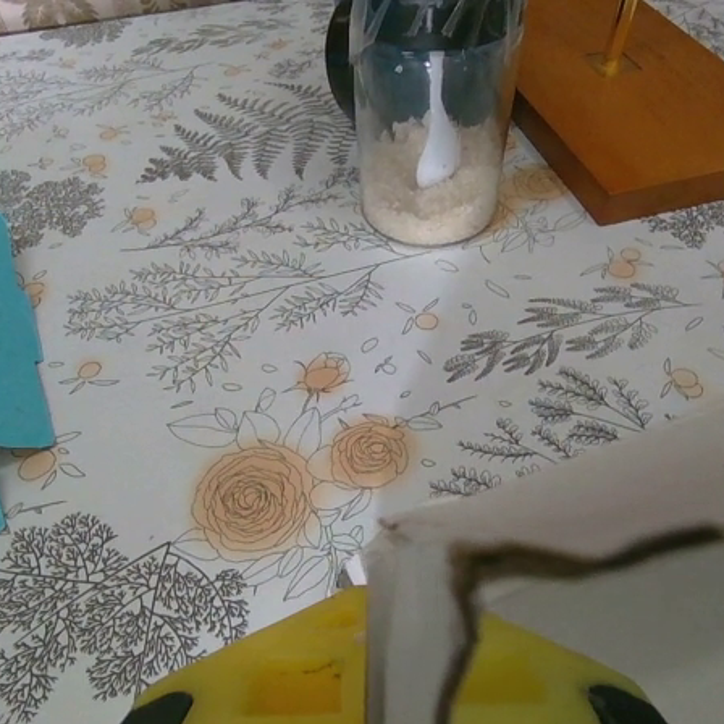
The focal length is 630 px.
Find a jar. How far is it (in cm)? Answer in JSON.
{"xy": [432, 60], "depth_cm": 21.3}
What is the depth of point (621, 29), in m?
0.326
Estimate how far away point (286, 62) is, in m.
0.388
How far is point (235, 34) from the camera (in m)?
0.413
